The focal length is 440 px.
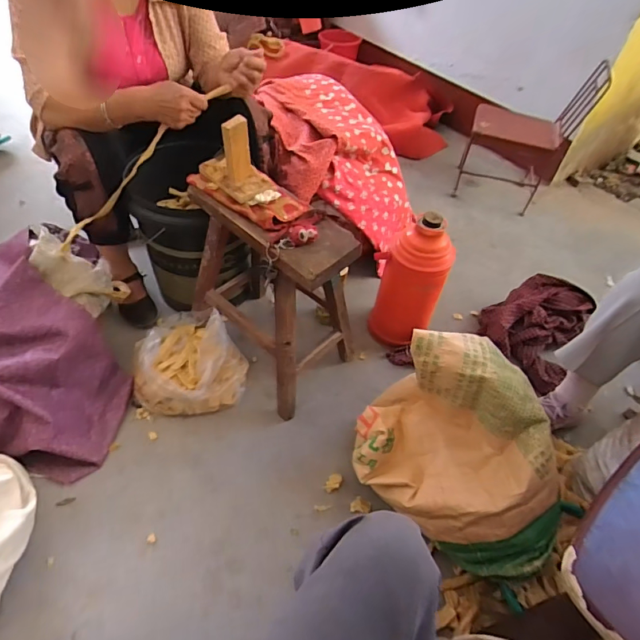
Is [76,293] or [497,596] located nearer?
[497,596]

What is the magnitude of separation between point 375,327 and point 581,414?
1.798 ft

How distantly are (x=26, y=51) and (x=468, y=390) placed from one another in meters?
1.07

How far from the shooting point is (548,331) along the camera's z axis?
122.3 cm

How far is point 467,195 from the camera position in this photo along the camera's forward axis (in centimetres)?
172.6

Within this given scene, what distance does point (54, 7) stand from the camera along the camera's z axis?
0.89m

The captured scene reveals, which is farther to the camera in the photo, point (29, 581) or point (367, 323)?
point (367, 323)

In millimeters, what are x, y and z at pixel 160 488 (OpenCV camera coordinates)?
(-329, 349, 916)

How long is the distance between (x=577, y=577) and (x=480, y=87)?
74.96 inches

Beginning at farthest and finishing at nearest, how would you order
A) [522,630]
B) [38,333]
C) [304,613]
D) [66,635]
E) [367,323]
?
[367,323] > [38,333] > [66,635] > [522,630] > [304,613]

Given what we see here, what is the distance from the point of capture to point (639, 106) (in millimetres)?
1899

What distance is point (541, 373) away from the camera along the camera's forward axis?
3.810 feet

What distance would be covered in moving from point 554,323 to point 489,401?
0.61 metres

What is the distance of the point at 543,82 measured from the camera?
5.399ft

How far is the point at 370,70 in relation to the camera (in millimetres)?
1926

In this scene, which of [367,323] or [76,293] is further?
[367,323]

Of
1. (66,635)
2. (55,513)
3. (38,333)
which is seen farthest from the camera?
(38,333)

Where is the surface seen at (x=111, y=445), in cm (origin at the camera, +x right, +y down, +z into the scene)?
(-45.3, 27.4, 96.3)

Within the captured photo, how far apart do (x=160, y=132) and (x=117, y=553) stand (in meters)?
0.83

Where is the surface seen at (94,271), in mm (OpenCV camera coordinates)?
(-538, -116, 1060)

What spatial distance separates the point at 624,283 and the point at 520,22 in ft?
4.35

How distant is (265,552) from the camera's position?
2.826ft

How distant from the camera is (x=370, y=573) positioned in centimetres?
41.1
